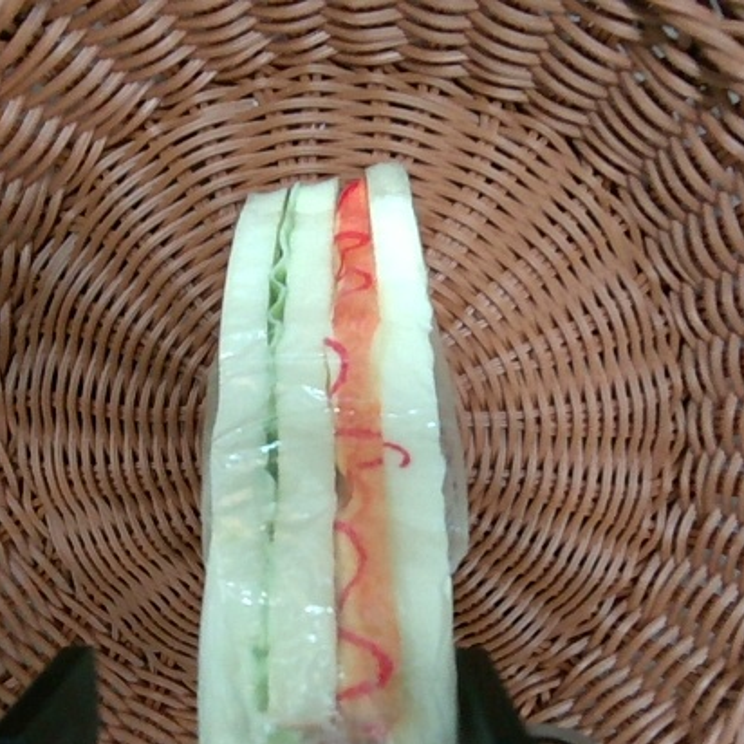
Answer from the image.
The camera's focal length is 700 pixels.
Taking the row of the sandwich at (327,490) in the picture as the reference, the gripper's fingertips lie below it.
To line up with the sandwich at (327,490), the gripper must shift right.
